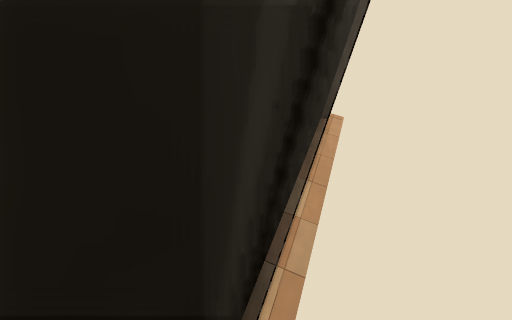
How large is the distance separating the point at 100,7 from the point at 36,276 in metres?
0.098

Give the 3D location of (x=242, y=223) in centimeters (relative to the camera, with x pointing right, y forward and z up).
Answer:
(-2.5, 48.7, -11.5)

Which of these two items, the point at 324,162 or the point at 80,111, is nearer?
the point at 80,111

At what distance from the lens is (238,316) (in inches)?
48.54

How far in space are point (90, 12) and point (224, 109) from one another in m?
0.137

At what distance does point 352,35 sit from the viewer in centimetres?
303.3

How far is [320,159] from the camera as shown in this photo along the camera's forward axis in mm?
2942

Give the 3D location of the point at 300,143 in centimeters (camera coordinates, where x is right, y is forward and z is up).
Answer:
(21.7, 131.0, 8.1)

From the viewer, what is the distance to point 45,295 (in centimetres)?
10.6

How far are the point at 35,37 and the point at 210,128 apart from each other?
135 millimetres

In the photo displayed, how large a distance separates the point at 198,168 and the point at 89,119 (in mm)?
114

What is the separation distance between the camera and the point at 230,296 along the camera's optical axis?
2.246 ft

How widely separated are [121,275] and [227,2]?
174mm

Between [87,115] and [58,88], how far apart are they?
0.015m

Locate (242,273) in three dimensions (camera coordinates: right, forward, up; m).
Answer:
(-0.039, 0.774, -0.327)

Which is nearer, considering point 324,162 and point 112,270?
point 112,270

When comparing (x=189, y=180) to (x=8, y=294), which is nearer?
(x=8, y=294)

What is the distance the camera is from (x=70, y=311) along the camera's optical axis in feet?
0.403

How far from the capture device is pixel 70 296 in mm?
119

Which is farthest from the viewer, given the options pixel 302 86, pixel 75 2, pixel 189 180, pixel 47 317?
pixel 302 86

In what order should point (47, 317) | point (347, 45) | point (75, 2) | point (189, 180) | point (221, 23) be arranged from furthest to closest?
point (347, 45) > point (189, 180) > point (221, 23) > point (47, 317) > point (75, 2)

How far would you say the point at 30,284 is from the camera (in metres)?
0.097

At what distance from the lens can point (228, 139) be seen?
254mm
